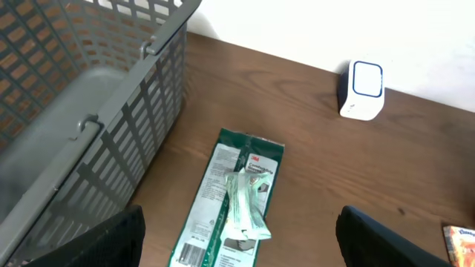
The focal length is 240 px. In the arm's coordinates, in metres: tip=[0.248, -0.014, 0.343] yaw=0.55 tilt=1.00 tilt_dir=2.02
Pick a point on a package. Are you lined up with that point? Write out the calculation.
Package: pixel (205, 249)
Spot straight below the gripper: (205, 262)
Error right in the image ≈ -0.002 m
Error up in the image ≈ 0.019 m
Image right, in the arm's axes = (cos(yaw), sin(yaw)) = (cos(0.55), sin(0.55)) = (0.853, 0.523)
Image up, in the arm's axes = (-sin(yaw), cos(yaw)) = (-0.523, 0.853)
Move = error right × image right + error up × image up = -0.002 × (0.853, 0.523) + 0.019 × (-0.523, 0.853) = (-0.012, 0.015) m
New position = tip + move = (0.248, -0.014) + (-0.012, 0.015) = (0.236, 0.001) m
Distance to move = √((-0.012)² + 0.015²) = 0.019 m
Lined up (within 0.02 m)? 0.019 < 0.02, so yes
